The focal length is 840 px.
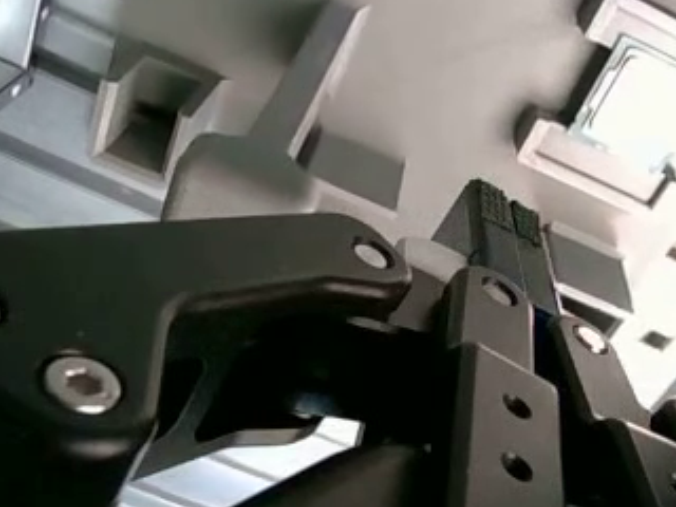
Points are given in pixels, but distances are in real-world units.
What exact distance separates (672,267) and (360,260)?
9.96 inches

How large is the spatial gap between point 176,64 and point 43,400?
0.835 feet

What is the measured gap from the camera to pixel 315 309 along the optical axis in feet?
0.352

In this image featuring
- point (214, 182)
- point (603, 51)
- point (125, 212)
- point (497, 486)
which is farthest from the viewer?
point (125, 212)

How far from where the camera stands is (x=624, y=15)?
0.269 m

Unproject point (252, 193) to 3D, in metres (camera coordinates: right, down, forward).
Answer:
(-0.017, -0.012, 0.174)

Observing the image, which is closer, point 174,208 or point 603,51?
point 174,208

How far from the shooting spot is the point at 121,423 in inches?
2.85

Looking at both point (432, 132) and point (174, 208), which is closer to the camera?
point (174, 208)

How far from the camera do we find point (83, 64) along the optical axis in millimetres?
324

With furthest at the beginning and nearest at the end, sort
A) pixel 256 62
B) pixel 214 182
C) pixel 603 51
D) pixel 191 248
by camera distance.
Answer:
pixel 256 62 > pixel 603 51 > pixel 214 182 > pixel 191 248

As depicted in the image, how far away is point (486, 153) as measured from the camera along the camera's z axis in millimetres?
310

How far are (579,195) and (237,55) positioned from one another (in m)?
0.134

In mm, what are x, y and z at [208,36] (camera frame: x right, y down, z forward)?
(-44, -75, 305)

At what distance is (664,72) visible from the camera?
275 mm

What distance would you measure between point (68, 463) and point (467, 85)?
0.251 metres

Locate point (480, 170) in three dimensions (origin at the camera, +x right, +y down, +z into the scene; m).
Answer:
(0.054, -0.031, 0.314)

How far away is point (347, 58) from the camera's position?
0.982 feet

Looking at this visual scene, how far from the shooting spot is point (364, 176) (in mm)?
296

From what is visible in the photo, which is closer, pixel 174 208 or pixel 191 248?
pixel 191 248

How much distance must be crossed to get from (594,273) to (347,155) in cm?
10.1

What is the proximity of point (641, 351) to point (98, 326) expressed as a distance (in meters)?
0.313

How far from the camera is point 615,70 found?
0.276m
